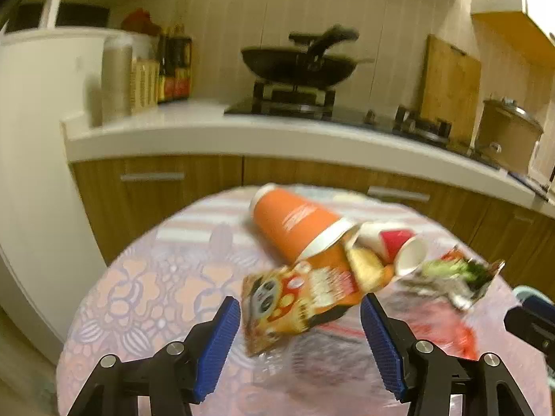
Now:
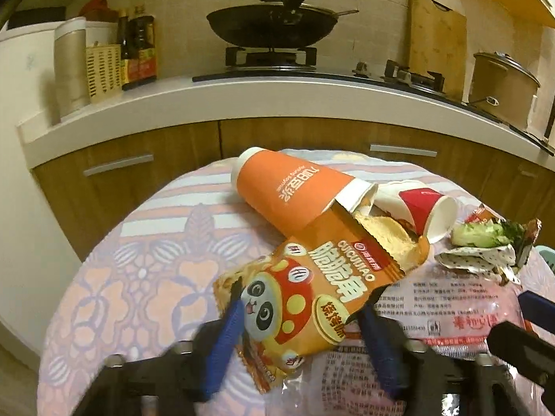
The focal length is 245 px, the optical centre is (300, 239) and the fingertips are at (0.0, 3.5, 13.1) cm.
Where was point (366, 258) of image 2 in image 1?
[347, 282]
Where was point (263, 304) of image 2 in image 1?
[268, 296]
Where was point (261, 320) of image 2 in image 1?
[263, 306]
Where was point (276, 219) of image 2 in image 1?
[280, 243]
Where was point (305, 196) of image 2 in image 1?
[302, 228]
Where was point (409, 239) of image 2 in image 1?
[381, 269]
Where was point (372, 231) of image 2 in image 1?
[352, 260]
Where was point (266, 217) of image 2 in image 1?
[272, 240]
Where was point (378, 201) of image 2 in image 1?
[361, 237]
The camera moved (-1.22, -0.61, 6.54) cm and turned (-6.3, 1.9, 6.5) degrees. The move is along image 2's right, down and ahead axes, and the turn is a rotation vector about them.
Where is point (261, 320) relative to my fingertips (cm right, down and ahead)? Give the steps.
Same point in image 1: (263, 306)
Lens distortion: small
Without the rotation = (263, 306) rotated by (6.3, -1.9, -6.5) degrees = (262, 282)
Disparity in y = 282 − 320 = -38 px
Pixels from centre = 282 − 239 = 43 px
Depth = (focal length × move down − pixels from centre × move ahead) / disparity = (245 × (-0.61) − 43 × 6.54) / (-38) = (-149.45 − 281.22) / (-38) = -430.67 / (-38) = 11.3 cm
Right of the camera ≈ -1.9 cm
Down from the camera ≈ 3.9 cm
From the fingertips = (right, down, depth) − fingertips = (-1.9, 3.9, 11.3) − (0.0, 3.5, 13.1) = (-1.9, 0.4, -1.8) cm
Between the fingers? yes
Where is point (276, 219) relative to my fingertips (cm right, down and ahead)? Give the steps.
Same point in image 1: (280, 243)
Lens distortion: small
Without the rotation = (280, 243) rotated by (6.3, -1.9, -6.5) degrees = (271, 219)
Disparity in x = 271 − 276 = -5 px, too small to triangulate
Depth ≈ 18.5 cm
Right of the camera = (x − centre x) × depth / focal length = (276 − 300) × 18.5 / 245 = -1.8 cm
Down from the camera = (y − centre y) × depth / focal length = (219 − 239) × 18.5 / 245 = -1.5 cm
From the fingertips = (right, down, depth) − fingertips = (-1.8, -1.5, 18.5) − (0.0, 3.5, 13.1) = (-1.8, -5.0, 5.4) cm
Between the fingers? no
